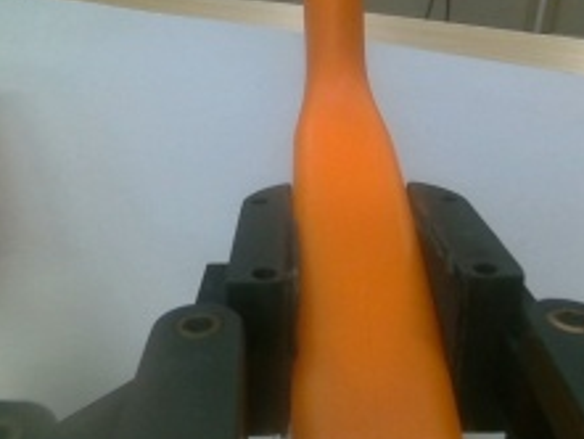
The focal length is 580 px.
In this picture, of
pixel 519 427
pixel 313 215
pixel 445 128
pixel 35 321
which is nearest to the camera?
pixel 519 427

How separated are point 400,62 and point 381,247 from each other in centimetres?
29.1

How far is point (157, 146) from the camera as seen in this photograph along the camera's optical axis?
0.30 metres

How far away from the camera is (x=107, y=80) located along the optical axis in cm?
36.7

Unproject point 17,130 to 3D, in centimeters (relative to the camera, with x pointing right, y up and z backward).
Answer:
(-15.6, 5.1, -32.6)

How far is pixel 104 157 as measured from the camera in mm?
299

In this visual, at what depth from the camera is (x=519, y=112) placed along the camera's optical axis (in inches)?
12.05

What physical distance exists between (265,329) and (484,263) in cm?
3.2

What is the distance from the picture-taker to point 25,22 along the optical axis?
461 mm

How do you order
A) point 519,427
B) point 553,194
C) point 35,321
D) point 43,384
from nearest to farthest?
1. point 519,427
2. point 43,384
3. point 35,321
4. point 553,194

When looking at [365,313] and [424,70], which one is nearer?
[365,313]

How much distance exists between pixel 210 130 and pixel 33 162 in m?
0.09

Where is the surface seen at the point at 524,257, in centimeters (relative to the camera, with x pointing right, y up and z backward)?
(9.1, -1.5, -22.4)

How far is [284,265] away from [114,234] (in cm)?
18.5

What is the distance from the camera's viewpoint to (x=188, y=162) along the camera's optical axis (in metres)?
0.29

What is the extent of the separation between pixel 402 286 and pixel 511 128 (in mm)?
236

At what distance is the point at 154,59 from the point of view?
38.8 cm

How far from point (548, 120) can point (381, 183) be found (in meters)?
0.23

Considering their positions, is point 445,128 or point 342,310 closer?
point 342,310

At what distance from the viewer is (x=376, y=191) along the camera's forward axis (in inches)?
4.16

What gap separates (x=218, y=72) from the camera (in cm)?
36.5

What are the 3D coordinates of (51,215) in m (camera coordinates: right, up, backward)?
(-0.110, 0.002, -0.264)

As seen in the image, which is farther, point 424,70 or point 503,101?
point 424,70
